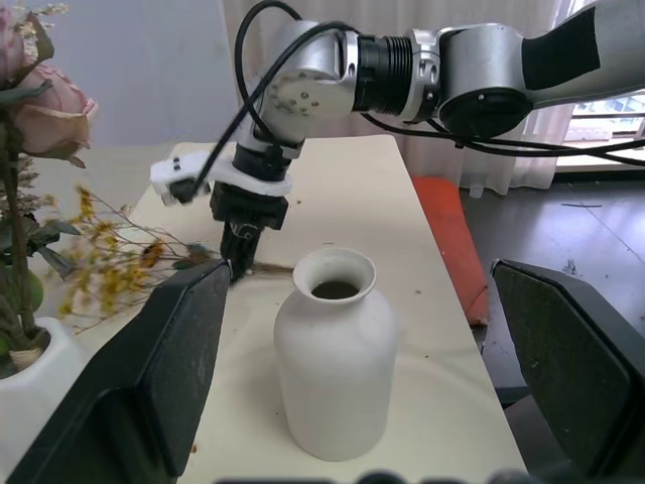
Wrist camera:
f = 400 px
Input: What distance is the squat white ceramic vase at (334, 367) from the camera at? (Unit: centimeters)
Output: about 21.8 centimeters
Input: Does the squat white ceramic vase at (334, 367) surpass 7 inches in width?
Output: no
